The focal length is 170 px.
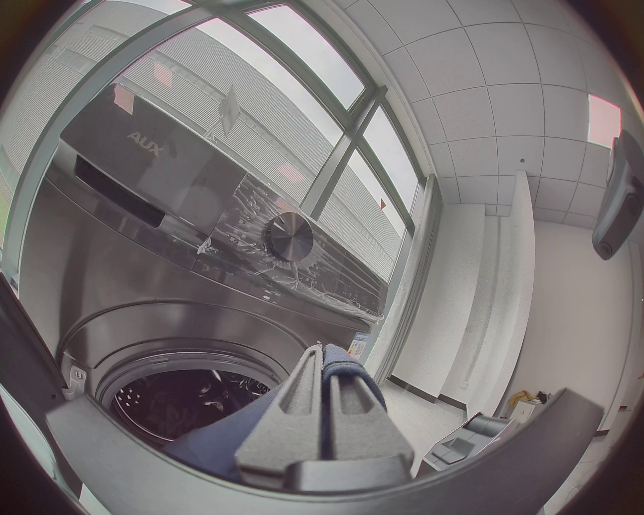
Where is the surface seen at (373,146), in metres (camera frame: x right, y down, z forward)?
(0.512, -1.090, 1.498)

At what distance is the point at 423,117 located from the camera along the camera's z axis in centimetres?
147.1

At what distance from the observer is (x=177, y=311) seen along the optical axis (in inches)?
5.73

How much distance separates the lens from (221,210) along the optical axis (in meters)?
0.16

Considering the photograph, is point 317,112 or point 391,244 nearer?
point 317,112

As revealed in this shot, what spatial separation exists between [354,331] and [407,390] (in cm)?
232.9

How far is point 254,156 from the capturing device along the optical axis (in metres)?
0.92

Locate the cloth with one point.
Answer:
(349,366)

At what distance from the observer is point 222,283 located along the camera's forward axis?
0.17 meters

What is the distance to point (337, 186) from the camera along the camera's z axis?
1.28 metres

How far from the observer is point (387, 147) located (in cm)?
165.8

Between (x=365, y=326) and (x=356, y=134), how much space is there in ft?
4.60

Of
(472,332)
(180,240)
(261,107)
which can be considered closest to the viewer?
(180,240)

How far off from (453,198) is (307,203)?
103.44 inches

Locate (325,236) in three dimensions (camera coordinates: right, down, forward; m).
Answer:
(0.006, -0.031, 0.259)

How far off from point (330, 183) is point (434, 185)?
6.521ft

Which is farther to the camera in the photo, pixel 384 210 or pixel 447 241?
pixel 447 241

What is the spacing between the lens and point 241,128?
31.63 inches
